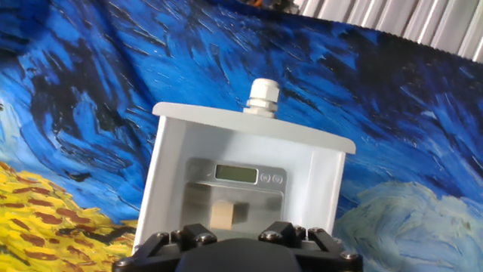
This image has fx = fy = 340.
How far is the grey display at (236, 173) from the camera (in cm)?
34.8
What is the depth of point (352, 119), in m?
0.46
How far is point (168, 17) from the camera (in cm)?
46.6
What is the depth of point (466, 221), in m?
0.46
